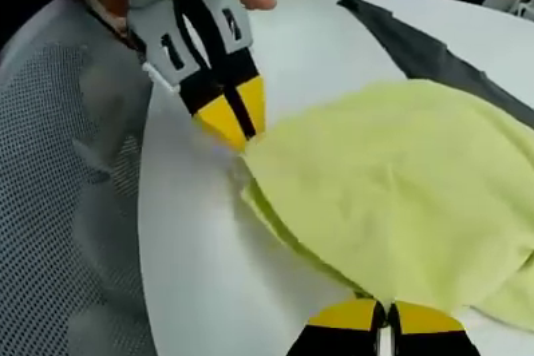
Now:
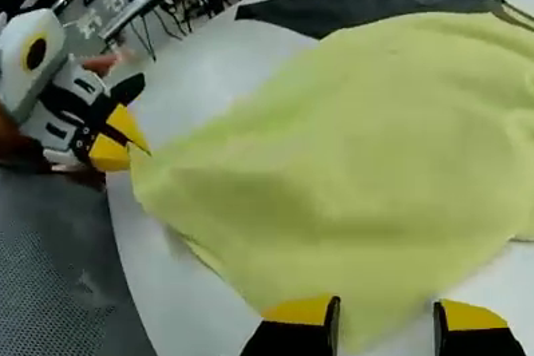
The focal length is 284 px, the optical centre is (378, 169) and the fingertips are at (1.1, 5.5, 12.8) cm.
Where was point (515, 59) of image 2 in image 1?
out of view
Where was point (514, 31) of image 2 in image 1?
out of view
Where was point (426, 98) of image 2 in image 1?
[459, 178]
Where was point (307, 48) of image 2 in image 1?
[394, 81]
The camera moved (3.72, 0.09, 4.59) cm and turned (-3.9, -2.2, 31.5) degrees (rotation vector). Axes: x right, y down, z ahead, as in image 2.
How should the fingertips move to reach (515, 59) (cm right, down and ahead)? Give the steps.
Match in image 1: out of view, so can't triangulate
Depth ≈ 21.5 cm
Right of the camera ≈ 12.1 cm
Down from the camera ≈ -9.7 cm
Offset = (right, down, depth) - fingertips = (12.1, -9.7, 21.5) - (1.1, 5.5, 12.8) = (11.0, -15.2, 8.7) cm
Between the fingers? no
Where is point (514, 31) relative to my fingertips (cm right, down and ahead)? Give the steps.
Match in image 1: out of view, so can't triangulate
Depth ≈ 24.2 cm
Right of the camera ≈ 14.0 cm
Down from the camera ≈ -14.2 cm
Offset = (right, down, depth) - fingertips = (14.0, -14.2, 24.2) - (1.1, 5.5, 12.8) = (12.9, -19.7, 11.4) cm
Between the fingers? no
